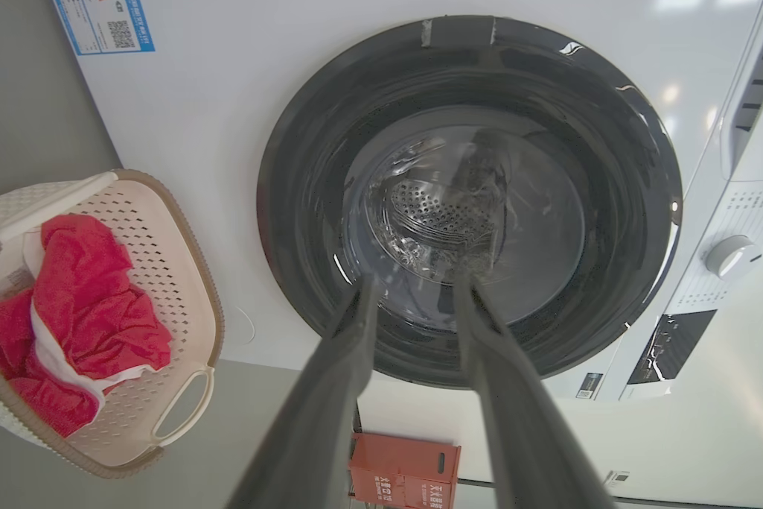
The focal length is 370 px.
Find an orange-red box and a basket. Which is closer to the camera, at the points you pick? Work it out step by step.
Orange-red box: pixel (403, 469), depth ≈ 181.0 cm
Basket: pixel (115, 446), depth ≈ 43.9 cm
Compare the depths: 43.9 < 181.0
Closer: basket
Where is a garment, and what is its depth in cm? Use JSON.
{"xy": [75, 336], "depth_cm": 41.9}
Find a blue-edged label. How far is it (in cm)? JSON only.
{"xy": [98, 7], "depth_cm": 37.4}
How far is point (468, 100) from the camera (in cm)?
37.9
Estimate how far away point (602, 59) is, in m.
0.346
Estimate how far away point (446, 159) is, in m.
0.452
